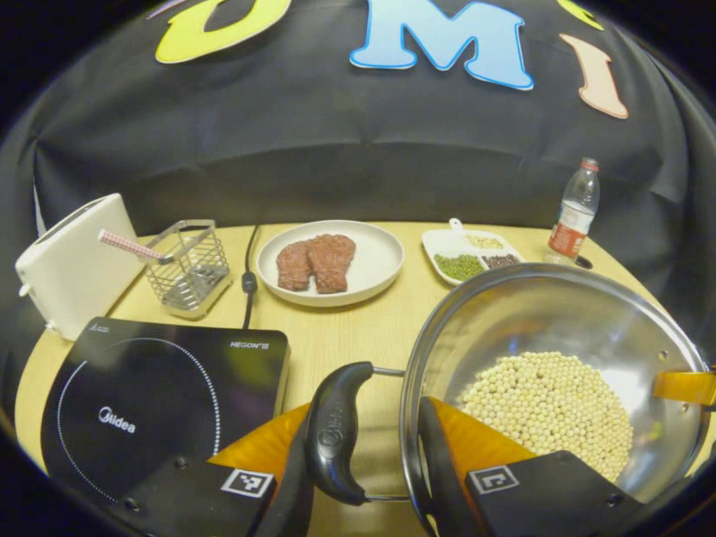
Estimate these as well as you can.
Query: Which is at less depth: the black induction cooktop at 151,401 or the black loop handle at 336,432?
Result: the black loop handle
Query: Which is at less depth: the point at 318,434 or the point at 228,380?
Result: the point at 318,434
Query: Which is at less depth: the point at 454,204 or the point at 247,164?
Result: the point at 247,164
Query: Which is at less depth: the point at 551,184 or the point at 330,360?
Result: the point at 330,360
Query: I'd like the distance from the camera to the point at 547,204. Round it. Say it as you would aloud.
Result: nineteen inches
Query: Estimate the real-world distance between the black loop handle at 336,432 and the black induction cooktop at 151,401. Round it. Say it as you would aloud.
Result: six inches
Query: how far away is the point at 330,360 from the point at 551,184
Round it. Say it as you would aloud.
Result: twenty-three inches
